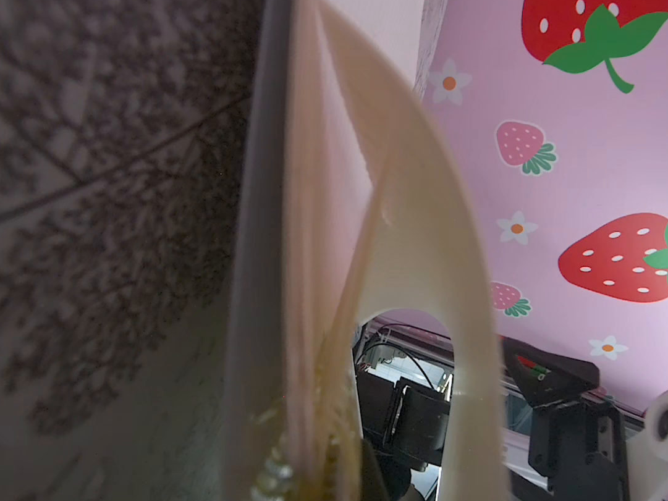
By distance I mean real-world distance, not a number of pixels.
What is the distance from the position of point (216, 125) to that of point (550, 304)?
77.1 cm

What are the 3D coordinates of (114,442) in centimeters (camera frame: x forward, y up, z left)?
(6.8, -2.7, 3.4)

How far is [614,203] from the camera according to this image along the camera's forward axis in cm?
57.1

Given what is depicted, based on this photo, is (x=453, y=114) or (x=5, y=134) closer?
(x=5, y=134)

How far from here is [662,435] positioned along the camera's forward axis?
0.271m

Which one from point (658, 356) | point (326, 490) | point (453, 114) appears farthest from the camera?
point (658, 356)

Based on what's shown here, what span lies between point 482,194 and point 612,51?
0.244 meters

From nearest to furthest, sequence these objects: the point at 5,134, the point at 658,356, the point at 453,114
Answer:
the point at 5,134 → the point at 453,114 → the point at 658,356

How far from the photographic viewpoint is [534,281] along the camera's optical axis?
699 millimetres

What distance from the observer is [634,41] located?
45.3 cm

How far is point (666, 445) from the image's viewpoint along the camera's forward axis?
0.885 ft

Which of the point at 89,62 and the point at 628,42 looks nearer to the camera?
the point at 89,62

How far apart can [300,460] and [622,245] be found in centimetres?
68.9

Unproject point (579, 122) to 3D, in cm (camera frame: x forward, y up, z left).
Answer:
(52.4, 16.0, -32.8)

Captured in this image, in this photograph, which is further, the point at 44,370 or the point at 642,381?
the point at 642,381

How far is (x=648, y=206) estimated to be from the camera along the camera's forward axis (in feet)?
1.829

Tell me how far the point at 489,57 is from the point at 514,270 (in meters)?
0.342

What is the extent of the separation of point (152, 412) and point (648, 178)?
66.0cm

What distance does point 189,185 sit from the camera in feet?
0.206

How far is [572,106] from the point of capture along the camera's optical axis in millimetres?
517

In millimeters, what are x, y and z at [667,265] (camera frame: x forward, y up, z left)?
(598, -21, -500)

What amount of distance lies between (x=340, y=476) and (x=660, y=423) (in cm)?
30.0

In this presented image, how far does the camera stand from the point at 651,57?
1.499ft
